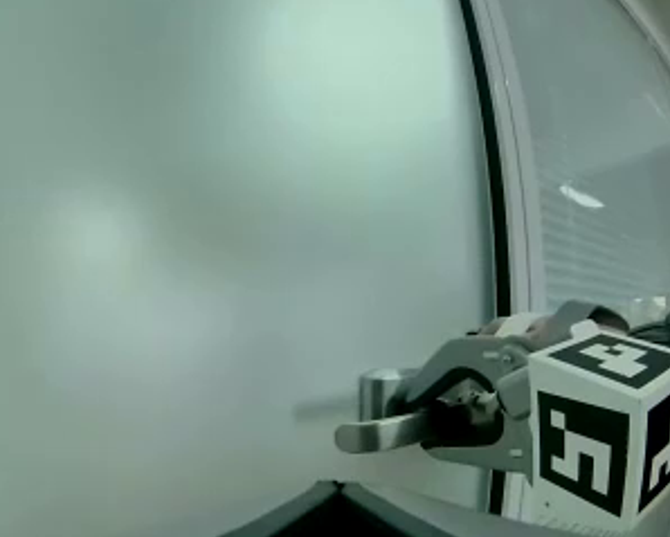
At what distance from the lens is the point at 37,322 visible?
18.6cm

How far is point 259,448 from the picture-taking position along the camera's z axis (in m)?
0.233

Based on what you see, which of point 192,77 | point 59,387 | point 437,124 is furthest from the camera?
point 437,124

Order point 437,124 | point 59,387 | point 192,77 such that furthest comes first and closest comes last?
point 437,124 > point 192,77 > point 59,387

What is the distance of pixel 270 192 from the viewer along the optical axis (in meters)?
0.269

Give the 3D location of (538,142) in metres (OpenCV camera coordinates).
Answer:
(0.272, -0.178, 0.419)

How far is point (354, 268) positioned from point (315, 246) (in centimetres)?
3.8

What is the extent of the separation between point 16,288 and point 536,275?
48.7 cm

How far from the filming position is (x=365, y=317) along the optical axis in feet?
0.936

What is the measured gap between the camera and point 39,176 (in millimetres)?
201

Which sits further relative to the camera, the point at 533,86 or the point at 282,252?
the point at 533,86

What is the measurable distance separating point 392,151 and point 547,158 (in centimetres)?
25.7

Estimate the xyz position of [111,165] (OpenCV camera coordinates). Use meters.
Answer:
(-0.163, -0.081, 0.225)

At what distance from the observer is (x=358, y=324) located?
11.09 inches

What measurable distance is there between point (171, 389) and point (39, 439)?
10.5 cm

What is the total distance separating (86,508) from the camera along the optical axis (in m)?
0.173

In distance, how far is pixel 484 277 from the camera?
351 millimetres

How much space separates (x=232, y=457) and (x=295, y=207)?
0.664 feet

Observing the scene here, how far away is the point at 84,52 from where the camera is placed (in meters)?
0.225

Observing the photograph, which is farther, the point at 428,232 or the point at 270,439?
the point at 428,232

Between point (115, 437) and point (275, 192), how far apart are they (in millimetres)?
220

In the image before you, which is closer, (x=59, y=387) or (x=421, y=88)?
(x=59, y=387)

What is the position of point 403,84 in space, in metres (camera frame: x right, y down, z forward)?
(0.072, -0.198, 0.347)
